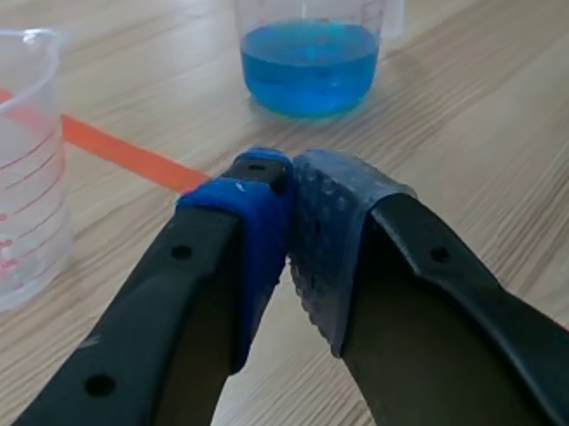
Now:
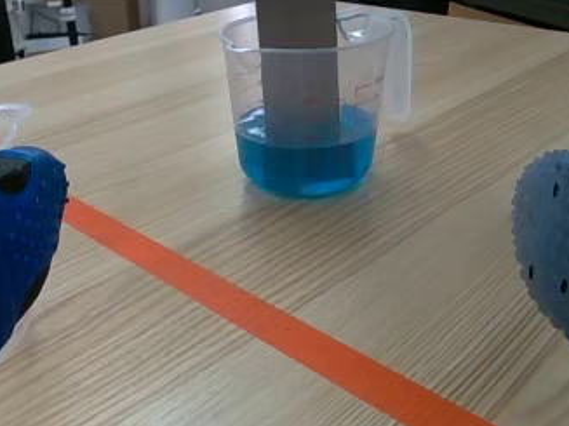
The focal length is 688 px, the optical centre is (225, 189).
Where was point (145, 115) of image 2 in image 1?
[136, 40]
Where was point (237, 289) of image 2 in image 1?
hidden
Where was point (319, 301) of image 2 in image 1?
hidden
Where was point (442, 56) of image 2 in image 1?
out of view
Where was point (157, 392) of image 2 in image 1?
hidden
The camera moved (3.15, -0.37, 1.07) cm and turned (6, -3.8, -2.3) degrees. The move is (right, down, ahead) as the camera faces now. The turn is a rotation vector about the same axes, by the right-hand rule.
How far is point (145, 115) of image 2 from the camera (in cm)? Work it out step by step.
In image 1: (136, 40)
Lens distortion: small
With the camera's turn undone = (136, 40) rotated by (-6, 3.8, 2.3) degrees = (188, 112)
Shift in x = 188 - 145 = 43 px
Pixels from centre = 188 - 225 = -37 px
Depth = (focal length * move right - pixels from centre * move ahead) / shift = (688 * 3.15 - (-37) * 1.07) / 43 = (2167.2 - (-39.59)) / 43 = 2206.79 / 43 = 51.3 cm
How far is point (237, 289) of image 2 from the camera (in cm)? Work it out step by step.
In image 1: hidden, so can't triangulate
Estimated depth ~ 30.0 cm
